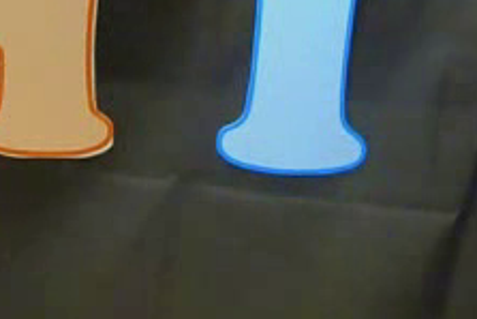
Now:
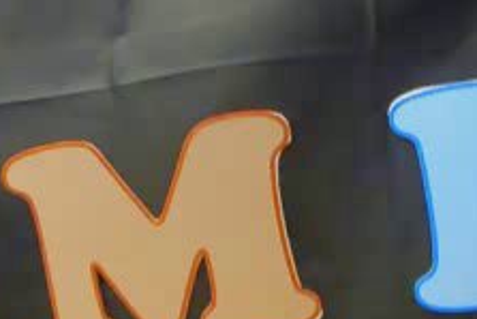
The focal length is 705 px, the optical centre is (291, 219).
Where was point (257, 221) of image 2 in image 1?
[66, 26]
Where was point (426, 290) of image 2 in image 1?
[230, 140]
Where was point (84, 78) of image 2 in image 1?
out of view
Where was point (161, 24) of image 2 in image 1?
out of view
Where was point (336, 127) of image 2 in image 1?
out of view
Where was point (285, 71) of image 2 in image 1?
out of view
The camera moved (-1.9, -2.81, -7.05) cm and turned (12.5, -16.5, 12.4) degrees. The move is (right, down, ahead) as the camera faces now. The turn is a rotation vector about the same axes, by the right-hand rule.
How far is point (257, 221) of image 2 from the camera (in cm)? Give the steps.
Match in image 1: (66, 26)
Lens distortion: too large to triangulate
Depth by eye ≈ 81.1 cm
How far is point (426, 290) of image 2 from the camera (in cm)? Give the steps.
Match in image 1: (230, 140)
Lens distortion: too large to triangulate
Depth by eye ≈ 76.9 cm
